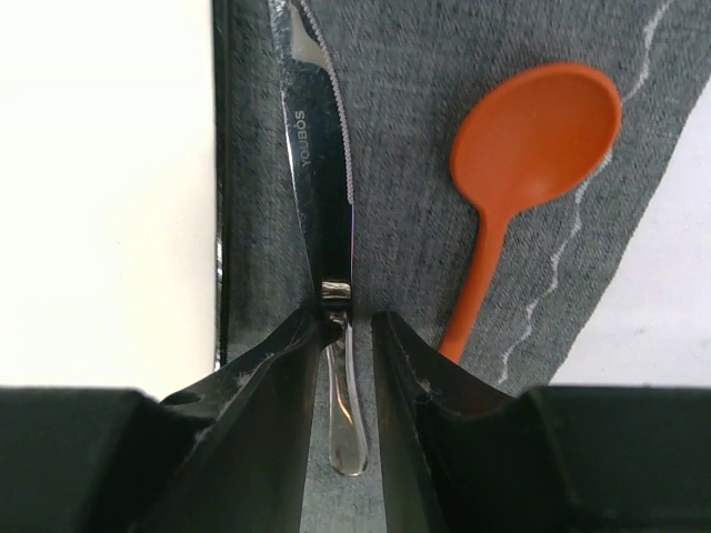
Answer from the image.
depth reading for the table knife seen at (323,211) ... 0.125m
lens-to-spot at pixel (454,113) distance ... 0.115m
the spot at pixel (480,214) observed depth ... 0.129m
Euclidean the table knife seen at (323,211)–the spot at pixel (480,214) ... 0.046m
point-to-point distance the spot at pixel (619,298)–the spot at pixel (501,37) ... 0.103m
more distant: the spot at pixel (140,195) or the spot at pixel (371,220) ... The spot at pixel (371,220)
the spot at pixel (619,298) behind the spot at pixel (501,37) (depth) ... 0.050m
